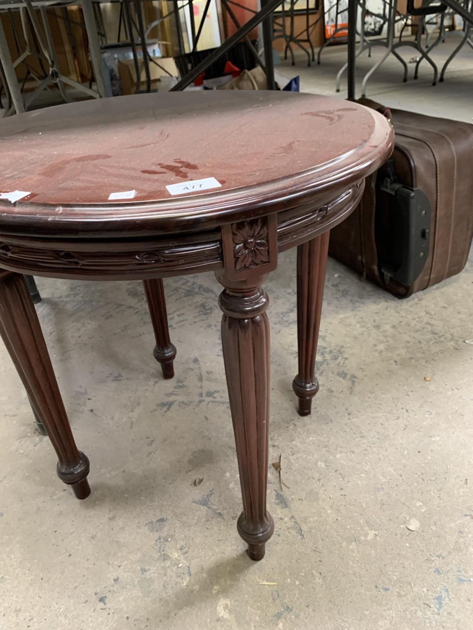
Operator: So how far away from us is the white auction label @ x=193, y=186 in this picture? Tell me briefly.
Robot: Measured from the camera, the white auction label @ x=193, y=186 is 87.5 cm away.
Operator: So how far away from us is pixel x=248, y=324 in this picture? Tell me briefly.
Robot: Measured from the camera, pixel x=248, y=324 is 94.9 cm away.
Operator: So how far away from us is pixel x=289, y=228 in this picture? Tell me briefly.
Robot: Measured from the camera, pixel x=289, y=228 is 92.2 cm away.
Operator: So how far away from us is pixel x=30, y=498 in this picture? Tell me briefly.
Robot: Measured from the camera, pixel x=30, y=498 is 124.0 cm away.
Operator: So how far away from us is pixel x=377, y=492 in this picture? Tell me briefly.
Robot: Measured from the camera, pixel x=377, y=492 is 120.6 cm away.
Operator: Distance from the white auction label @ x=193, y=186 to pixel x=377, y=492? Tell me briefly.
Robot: The real-world distance between pixel x=377, y=492 and the white auction label @ x=193, y=186 is approximately 64.6 cm.
